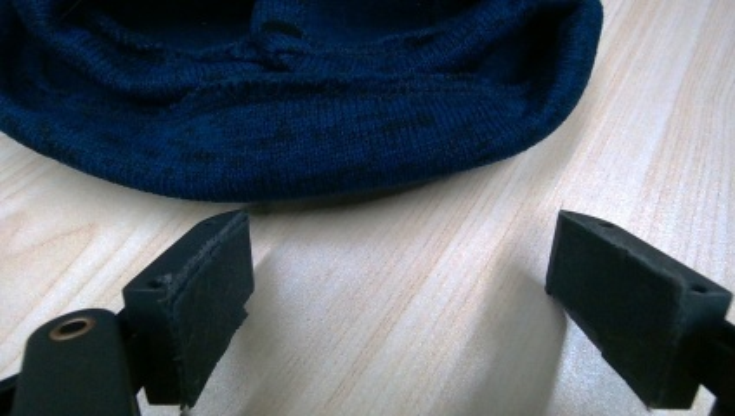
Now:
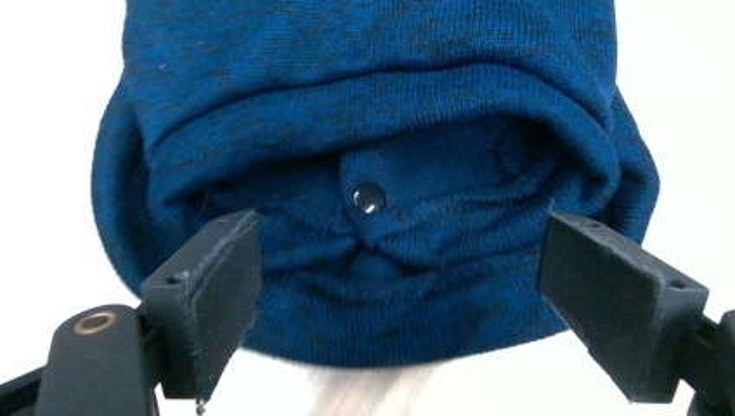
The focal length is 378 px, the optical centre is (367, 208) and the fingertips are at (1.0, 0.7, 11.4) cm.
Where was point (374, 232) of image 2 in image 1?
[277, 46]
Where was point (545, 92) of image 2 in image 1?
out of view
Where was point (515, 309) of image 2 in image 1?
[443, 122]
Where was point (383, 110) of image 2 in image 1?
out of view
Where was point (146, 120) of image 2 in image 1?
out of view
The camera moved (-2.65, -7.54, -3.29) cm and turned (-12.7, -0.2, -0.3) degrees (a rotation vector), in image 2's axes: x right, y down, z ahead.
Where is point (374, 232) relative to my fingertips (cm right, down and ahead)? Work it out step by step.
In image 1: (277, 46)
Lens distortion: small
With the camera's turn undone = (277, 46) rotated by (12.7, 0.2, 0.3) degrees = (268, -66)
Shift in y = -66 - 232 = -298 px
Pixels from centre = -66 - 208 = -274 px
Depth = (focal length * move down - pixels from centre * move ahead) / shift = (378 * (-7.54) - (-274) * (-3.29)) / (-298) = (-2850.12 - 901.46) / (-298) = -3751.58 / (-298) = 12.6 cm
Right of the camera = (x - centre x) * depth / focal length = (374 - 367) * 12.6 / 378 = 0.2 cm
Down from the camera = (y - centre y) * depth / focal length = (232 - 208) * 12.6 / 378 = 0.8 cm
From the fingertips = (right, down, depth) - fingertips = (0.2, 0.8, 12.6) - (1.0, 0.7, 11.4) = (-0.8, 0.1, 1.2) cm
Would closing now pinch that exact spot? maybe
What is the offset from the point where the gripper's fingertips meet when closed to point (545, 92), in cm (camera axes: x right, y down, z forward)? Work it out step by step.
In image 1: out of view, so can't triangulate
Estimated depth ~ 11.1 cm
Right of the camera = (x - centre x) * depth / focal length = (545 - 367) * 11.1 / 378 = 5.2 cm
Down from the camera = (y - centre y) * depth / focal length = (92 - 208) * 11.1 / 378 = -3.4 cm
From the fingertips = (right, down, depth) - fingertips = (5.2, -3.4, 11.1) - (1.0, 0.7, 11.4) = (4.2, -4.1, -0.3) cm
Would closing now pinch that exact spot? no
